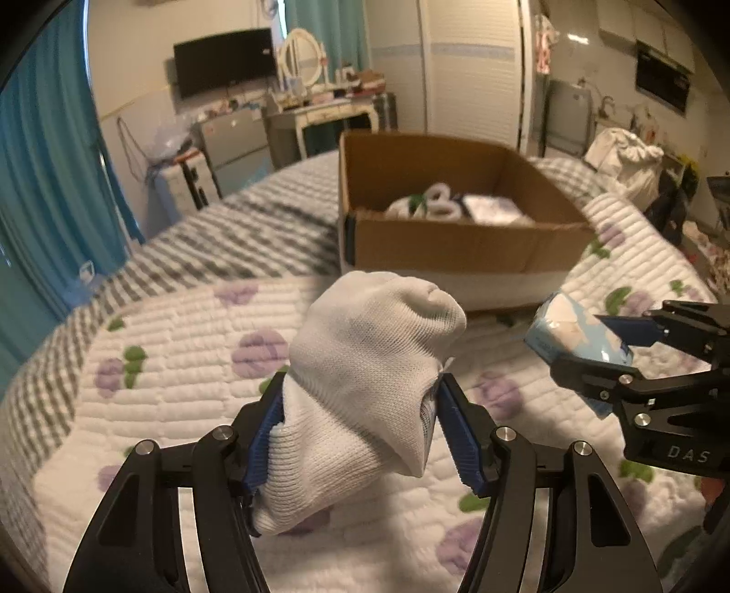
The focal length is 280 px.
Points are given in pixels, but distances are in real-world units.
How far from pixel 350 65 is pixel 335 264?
2530 mm

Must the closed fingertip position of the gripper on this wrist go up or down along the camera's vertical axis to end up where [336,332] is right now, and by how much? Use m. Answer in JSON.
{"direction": "up", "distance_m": 0.026}

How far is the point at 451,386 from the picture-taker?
0.328 feet

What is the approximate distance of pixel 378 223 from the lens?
15.9 centimetres

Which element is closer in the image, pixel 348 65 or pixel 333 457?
pixel 333 457

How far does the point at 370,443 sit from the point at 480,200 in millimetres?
282

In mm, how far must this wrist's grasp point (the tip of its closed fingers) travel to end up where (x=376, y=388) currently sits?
41

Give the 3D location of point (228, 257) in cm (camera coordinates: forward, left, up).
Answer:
(29.0, 15.1, 5.7)

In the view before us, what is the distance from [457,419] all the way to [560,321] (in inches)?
3.72

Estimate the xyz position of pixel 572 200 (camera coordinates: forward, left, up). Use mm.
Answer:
(198, -200, 102)

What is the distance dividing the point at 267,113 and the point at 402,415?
2.15 metres

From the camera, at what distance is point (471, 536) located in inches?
4.62

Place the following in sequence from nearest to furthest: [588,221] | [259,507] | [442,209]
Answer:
1. [259,507]
2. [588,221]
3. [442,209]

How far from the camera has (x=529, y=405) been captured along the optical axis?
18.2 centimetres

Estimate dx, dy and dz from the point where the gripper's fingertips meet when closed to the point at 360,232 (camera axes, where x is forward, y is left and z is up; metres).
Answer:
(0.033, 0.001, 0.079)

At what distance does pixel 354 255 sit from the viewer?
0.581 feet

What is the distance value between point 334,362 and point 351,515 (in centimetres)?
11.4

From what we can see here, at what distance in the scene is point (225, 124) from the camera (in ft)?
3.93

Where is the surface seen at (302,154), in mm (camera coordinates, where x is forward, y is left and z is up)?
(1653, 401, 1016)

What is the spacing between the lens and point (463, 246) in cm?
17.3

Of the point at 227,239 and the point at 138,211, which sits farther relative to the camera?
the point at 138,211

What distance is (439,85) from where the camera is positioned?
1.68 meters

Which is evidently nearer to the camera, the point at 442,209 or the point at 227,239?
the point at 442,209

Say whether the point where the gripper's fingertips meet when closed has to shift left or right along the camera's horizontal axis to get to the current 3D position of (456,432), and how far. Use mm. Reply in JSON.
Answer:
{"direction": "right", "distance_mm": 32}

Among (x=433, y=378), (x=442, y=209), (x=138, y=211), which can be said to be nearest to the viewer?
(x=433, y=378)

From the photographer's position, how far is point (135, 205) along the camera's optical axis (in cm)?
127.4

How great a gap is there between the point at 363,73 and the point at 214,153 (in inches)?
54.14
